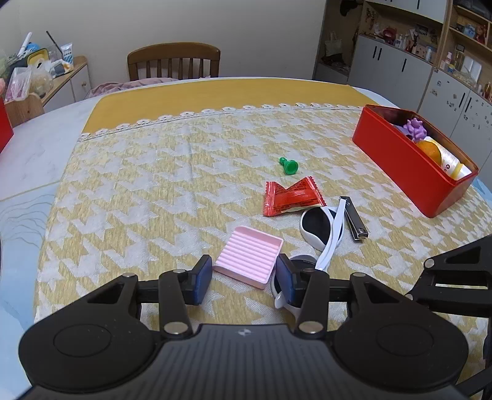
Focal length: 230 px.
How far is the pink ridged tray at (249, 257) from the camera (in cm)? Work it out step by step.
Physical size ≈ 4.1 cm
Opposite edges: (238, 280), (258, 230)
Size in the image = √((258 - 238)² + (280 - 230)²) = 54 px
Distance from the camera = focal length · physical size / size in the image = 230 · 4.1 / 54 = 17.5 cm
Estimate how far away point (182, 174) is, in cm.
24.1
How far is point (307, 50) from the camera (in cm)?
113.2
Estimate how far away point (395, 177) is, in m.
0.267
